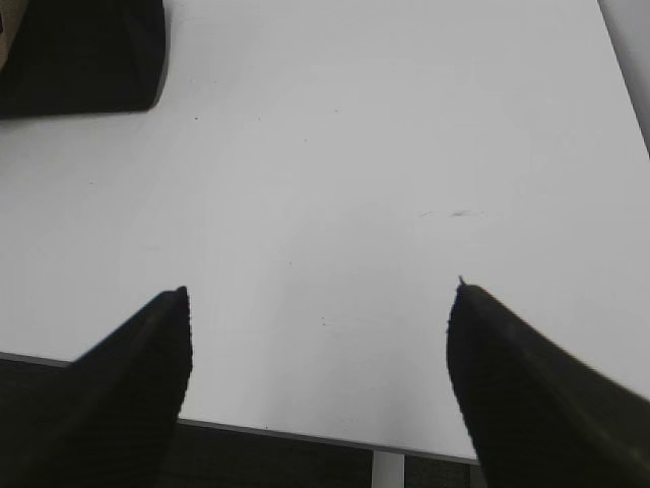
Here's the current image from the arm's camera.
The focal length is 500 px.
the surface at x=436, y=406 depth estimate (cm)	31.9
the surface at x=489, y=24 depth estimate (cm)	51.3
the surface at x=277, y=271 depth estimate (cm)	36.0
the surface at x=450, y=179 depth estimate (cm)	41.1
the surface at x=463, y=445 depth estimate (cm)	30.8
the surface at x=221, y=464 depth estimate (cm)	96.2
